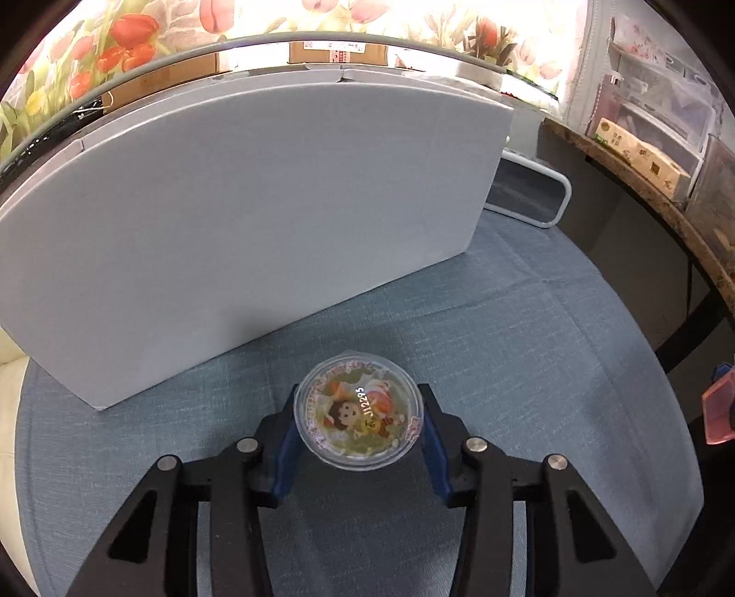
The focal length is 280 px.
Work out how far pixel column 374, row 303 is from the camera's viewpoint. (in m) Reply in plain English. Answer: Pixel column 374, row 303 sits 0.168 meters from the camera.
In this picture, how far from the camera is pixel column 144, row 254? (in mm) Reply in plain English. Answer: Seen from the camera, pixel column 144, row 254 lies at a depth of 73 millimeters.
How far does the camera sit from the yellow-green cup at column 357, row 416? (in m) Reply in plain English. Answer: The camera sees the yellow-green cup at column 357, row 416 at a depth of 0.096 meters.
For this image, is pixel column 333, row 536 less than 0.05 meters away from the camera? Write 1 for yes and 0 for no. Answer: 0
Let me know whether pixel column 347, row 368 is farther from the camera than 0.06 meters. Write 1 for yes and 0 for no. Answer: 1
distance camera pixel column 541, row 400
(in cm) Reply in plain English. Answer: Looking through the camera, pixel column 541, row 400 is about 13.4 centimeters away.
